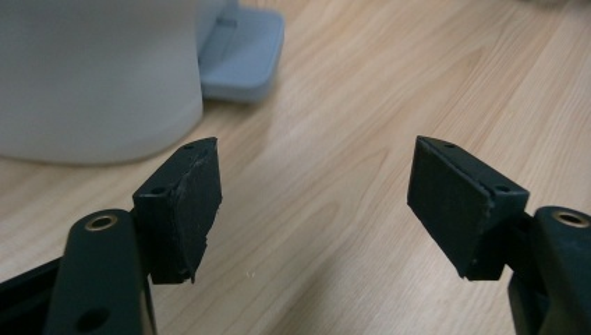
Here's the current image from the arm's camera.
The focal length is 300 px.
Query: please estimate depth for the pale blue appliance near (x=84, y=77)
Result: That's 11.3 centimetres.
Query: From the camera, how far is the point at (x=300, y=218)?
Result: Its depth is about 15.2 centimetres.
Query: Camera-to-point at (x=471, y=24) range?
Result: Close to 26.7 centimetres.
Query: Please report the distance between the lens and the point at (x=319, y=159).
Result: The camera is 17.2 centimetres from the point at (x=319, y=159).
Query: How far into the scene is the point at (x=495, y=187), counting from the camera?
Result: 7.1 centimetres, roughly.
